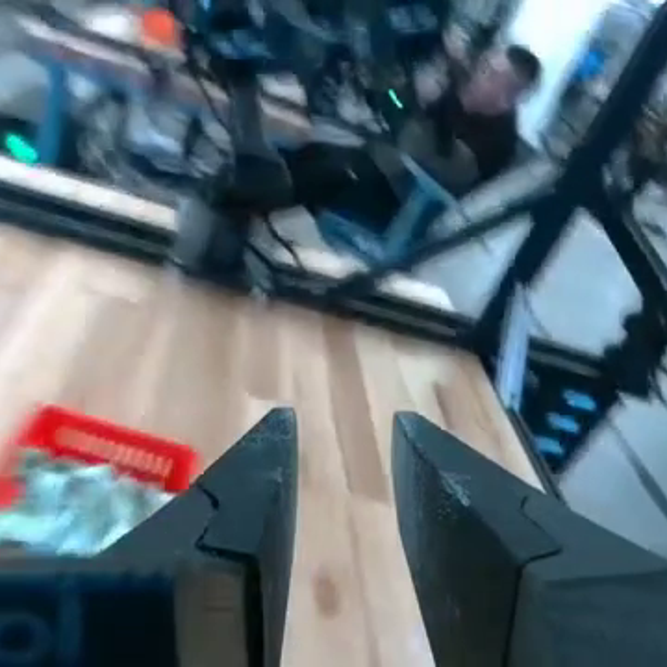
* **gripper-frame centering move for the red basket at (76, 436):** left by 16.3 cm, then down by 14.7 cm
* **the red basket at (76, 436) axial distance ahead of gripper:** 26.6 cm
